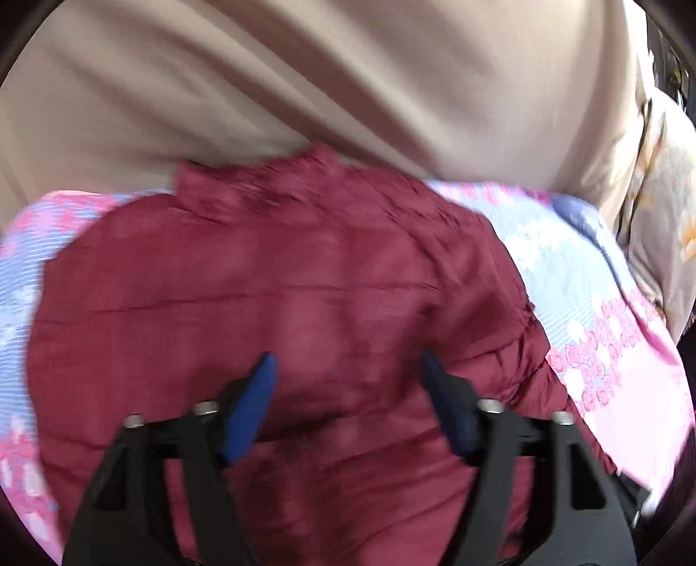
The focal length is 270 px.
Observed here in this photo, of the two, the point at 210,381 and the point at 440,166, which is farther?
the point at 440,166

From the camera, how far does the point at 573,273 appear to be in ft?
0.984

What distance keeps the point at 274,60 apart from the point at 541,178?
0.491 meters

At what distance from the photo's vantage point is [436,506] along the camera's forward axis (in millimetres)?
123

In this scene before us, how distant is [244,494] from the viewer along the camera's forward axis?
12.5 centimetres

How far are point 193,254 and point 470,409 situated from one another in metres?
0.222

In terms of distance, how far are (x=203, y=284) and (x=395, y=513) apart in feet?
0.677

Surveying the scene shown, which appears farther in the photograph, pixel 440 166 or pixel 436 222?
pixel 440 166

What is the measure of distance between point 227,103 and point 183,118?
4.9 centimetres

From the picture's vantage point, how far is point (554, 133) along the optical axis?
297 millimetres

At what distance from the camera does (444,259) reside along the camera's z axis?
0.805ft

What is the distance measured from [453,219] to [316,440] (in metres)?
0.268

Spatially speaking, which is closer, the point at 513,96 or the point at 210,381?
the point at 210,381

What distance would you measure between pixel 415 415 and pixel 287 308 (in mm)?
119

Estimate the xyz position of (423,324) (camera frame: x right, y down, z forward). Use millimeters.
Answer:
(62, 31, 215)

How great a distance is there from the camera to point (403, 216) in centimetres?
27.5

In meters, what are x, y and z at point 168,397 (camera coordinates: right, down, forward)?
(-0.116, 0.072, 0.136)

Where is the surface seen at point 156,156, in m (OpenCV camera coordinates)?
(-0.212, -0.145, 0.218)

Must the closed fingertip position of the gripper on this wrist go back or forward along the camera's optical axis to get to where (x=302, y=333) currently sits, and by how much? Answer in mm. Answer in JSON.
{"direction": "forward", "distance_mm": 55}

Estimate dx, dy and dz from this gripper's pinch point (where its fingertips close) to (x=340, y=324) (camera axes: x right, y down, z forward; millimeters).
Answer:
(-4, -7, 69)

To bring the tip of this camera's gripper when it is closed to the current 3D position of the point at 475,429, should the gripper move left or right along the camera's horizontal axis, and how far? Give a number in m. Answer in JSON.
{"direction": "right", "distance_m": 0.039}

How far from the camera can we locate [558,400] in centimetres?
18.7

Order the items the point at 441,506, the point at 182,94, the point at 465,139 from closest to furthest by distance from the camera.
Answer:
the point at 441,506 → the point at 182,94 → the point at 465,139

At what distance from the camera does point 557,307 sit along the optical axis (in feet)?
0.869

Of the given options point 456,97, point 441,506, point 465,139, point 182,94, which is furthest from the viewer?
point 465,139

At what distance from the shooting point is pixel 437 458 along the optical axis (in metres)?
0.149

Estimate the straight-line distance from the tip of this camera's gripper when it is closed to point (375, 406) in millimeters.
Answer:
68
